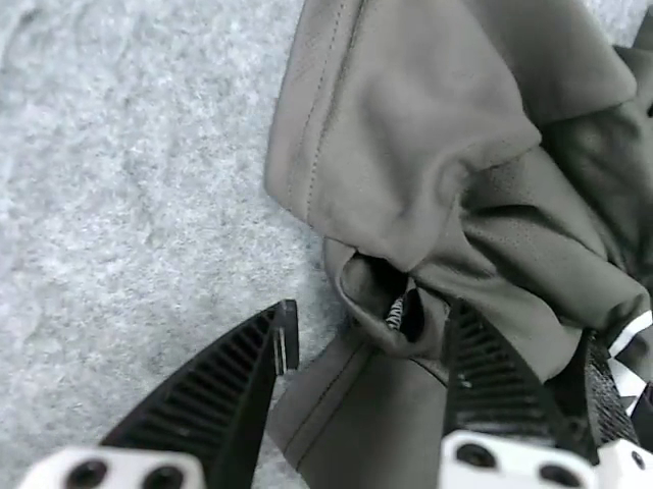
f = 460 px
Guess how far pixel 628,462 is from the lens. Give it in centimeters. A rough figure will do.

I'd say 11 centimeters.

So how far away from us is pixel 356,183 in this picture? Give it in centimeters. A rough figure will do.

I'd say 15 centimeters.

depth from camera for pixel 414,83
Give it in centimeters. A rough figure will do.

Close to 15 centimeters.

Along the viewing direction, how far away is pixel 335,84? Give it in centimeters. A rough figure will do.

Depth: 15 centimeters.

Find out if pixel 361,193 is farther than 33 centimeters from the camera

No.

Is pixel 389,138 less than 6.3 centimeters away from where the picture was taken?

No.

